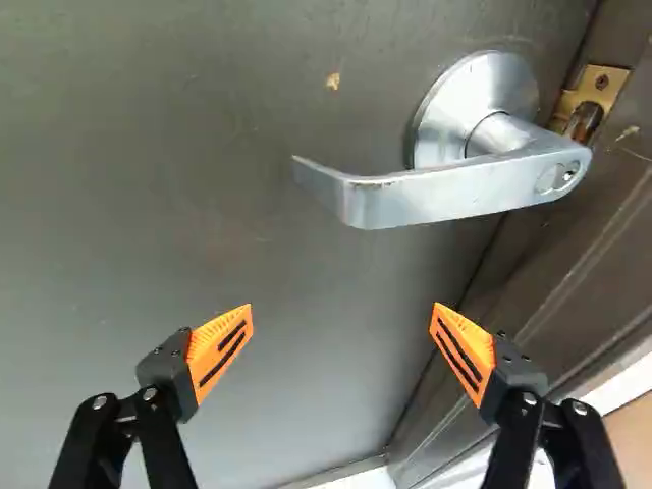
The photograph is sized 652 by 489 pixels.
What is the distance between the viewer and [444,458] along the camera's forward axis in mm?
405

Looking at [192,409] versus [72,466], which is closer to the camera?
[72,466]

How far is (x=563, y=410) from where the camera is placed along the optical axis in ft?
0.33

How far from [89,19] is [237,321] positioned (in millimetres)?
164

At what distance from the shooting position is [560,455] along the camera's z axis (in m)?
0.10

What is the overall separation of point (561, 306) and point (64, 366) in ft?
1.42

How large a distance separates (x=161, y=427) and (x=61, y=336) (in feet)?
0.65

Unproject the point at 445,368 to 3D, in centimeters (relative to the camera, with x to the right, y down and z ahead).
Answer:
(16.3, 17.0, 35.6)

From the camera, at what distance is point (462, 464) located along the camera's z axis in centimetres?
37.4

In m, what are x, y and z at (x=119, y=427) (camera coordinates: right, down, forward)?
(-0.091, 0.074, 0.099)

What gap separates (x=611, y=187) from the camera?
135 millimetres

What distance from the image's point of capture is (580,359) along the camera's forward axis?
0.577ft

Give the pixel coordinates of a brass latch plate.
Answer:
[596,87]

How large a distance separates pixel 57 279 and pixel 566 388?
39.3cm

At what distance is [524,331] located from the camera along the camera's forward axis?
8.27 inches

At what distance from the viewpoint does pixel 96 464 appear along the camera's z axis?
0.261 ft
